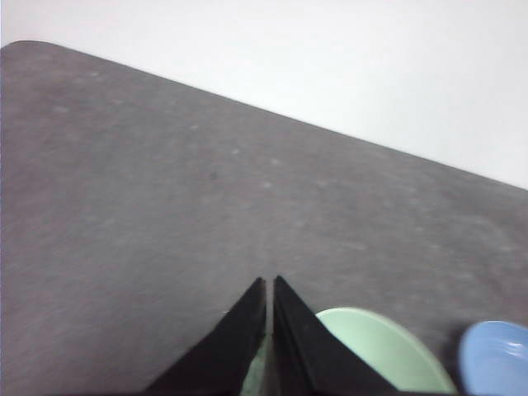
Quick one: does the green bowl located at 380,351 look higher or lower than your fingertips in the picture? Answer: lower
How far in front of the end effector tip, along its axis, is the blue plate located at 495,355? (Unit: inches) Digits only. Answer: 8.5
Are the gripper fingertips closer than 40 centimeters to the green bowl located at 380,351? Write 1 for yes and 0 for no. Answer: 1
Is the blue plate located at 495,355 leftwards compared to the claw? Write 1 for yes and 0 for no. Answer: 0
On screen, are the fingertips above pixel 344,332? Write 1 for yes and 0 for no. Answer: 1
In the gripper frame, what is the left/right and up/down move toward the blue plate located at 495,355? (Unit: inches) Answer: 9.6 to the right, then 9.1 down
